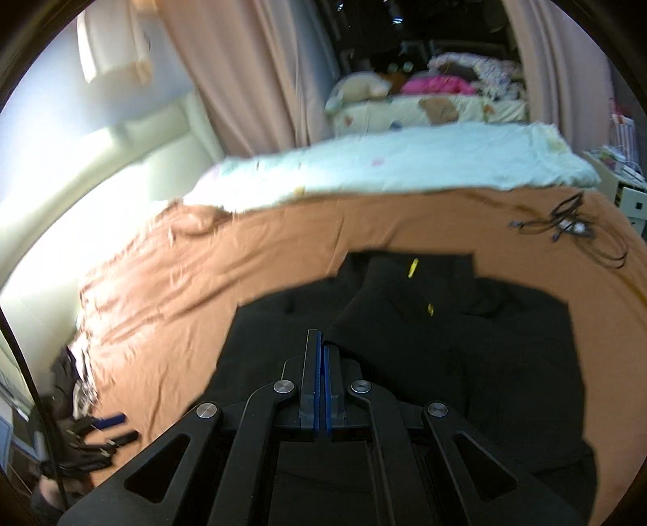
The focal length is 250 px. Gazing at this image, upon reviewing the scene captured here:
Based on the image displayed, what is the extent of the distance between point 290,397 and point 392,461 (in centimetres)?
4.0

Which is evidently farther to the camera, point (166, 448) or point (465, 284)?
point (465, 284)

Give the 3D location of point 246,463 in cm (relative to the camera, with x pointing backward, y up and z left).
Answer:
(-4.6, -4.5, 1.8)

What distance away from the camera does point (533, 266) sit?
286 mm

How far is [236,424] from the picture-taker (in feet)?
0.21

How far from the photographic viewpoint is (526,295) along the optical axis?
0.811 ft

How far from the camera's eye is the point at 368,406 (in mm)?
70

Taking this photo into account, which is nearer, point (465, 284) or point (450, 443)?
point (450, 443)

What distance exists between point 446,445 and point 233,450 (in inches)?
2.17

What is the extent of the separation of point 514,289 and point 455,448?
305mm

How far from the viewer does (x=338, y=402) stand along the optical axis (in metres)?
0.07

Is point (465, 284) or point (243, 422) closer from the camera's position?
point (243, 422)

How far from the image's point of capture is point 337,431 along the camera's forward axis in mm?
65

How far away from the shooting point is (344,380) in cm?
9.0

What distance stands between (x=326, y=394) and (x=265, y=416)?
0.02m

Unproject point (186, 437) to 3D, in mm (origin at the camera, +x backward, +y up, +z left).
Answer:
(-53, -47, 39)

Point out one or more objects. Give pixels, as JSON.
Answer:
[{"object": "shirt", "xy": [506, 364]}]

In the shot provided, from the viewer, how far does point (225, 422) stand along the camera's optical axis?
6.5 cm
